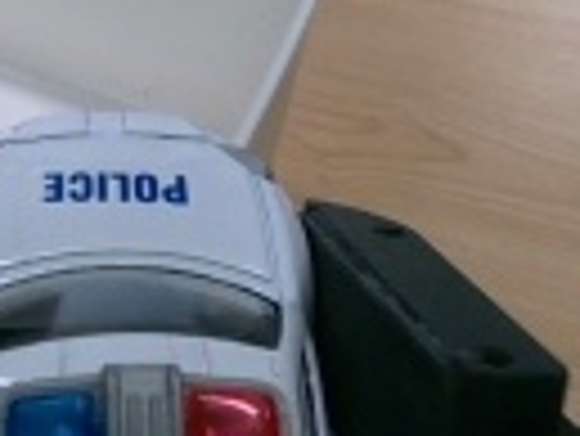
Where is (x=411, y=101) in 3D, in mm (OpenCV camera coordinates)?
(35, -36, 326)

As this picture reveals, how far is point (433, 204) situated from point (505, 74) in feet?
0.19

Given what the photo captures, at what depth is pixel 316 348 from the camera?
98mm

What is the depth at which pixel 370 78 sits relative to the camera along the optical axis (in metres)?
0.33

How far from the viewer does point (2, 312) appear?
8.3 centimetres

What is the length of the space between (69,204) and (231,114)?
20.4cm

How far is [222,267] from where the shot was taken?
91mm

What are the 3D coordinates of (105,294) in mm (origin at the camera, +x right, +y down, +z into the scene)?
(-16, 7, 86)

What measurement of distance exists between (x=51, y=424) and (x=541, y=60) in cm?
28.9

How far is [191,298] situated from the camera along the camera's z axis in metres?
0.09

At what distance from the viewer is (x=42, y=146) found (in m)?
0.10

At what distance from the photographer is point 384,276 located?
0.298 feet

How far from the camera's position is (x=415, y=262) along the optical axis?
0.09m

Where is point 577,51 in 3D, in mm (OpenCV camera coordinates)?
(87, -53, 345)

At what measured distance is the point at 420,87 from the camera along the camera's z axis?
0.33 metres
